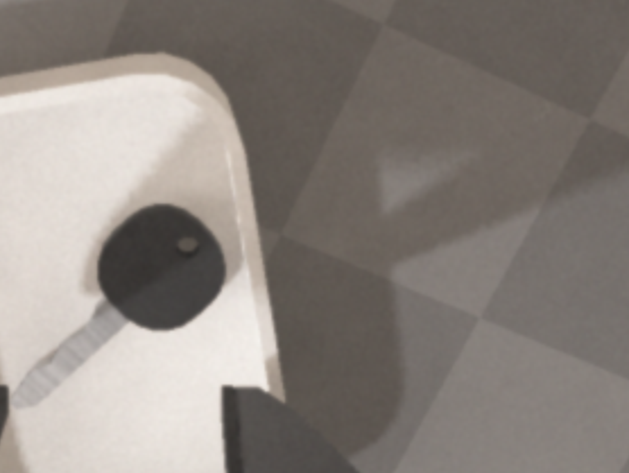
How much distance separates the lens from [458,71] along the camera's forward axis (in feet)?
0.505

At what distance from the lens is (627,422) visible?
185 mm

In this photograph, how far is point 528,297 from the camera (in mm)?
172

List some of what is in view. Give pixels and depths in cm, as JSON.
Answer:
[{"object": "tray", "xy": [14, 277], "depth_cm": 15.1}, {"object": "key", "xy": [136, 290], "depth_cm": 15.1}]

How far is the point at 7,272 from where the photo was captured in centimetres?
15.0
